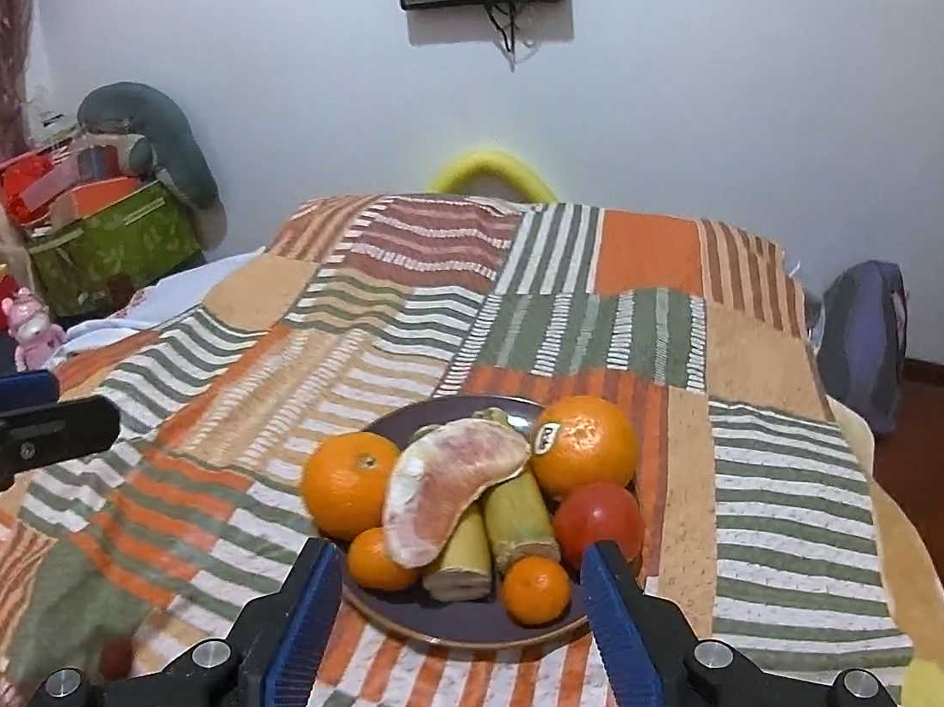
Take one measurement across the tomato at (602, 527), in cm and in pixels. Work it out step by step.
Physical size ~ 4.8 cm
Edge pixels: (552, 525), (644, 530)
Apparent size = sqrt((644 - 552)**2 + (530 - 525)**2) = 92 px
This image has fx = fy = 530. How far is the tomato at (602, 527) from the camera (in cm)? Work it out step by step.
Distance from the camera = focal length * physical size / apparent size = 530 * 4.8 / 92 = 27.7 cm
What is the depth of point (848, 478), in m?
0.299
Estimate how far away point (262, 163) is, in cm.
137.7
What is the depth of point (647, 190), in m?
1.192
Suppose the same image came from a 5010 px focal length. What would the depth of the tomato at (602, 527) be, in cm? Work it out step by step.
Distance from the camera = focal length * physical size / apparent size = 5010 * 4.8 / 92 = 261.4 cm
